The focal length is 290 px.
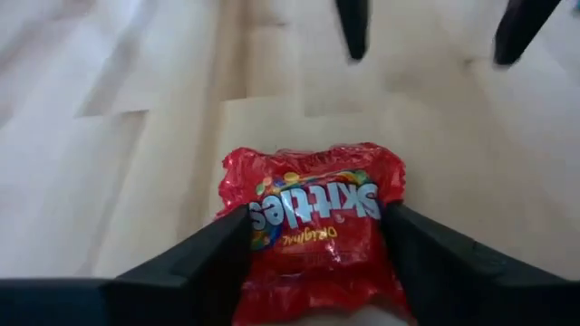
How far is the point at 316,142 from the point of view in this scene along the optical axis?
0.495 ft

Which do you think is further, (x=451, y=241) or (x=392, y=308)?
(x=392, y=308)

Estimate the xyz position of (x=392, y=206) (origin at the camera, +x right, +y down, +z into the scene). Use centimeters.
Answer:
(3.5, 1.4, 10.4)

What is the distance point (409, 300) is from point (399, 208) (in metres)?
0.03

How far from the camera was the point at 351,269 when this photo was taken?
0.314 ft

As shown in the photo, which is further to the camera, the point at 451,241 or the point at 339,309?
the point at 339,309

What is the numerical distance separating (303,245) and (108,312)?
0.223ft

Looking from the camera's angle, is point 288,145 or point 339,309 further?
point 288,145

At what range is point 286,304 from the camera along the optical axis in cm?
9.6

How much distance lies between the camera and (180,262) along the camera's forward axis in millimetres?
65

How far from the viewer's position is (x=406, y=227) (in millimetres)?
89

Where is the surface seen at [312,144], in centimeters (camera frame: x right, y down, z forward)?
(1.0, -1.1, 15.0)

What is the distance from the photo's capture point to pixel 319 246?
98 millimetres

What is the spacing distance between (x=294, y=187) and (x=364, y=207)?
26mm

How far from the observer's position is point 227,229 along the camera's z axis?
0.08 metres

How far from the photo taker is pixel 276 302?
0.10 metres

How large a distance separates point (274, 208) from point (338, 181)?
0.03 metres

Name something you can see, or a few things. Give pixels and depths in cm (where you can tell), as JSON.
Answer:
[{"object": "red candy", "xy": [313, 226], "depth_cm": 10.1}, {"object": "wooden table", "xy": [110, 163]}]
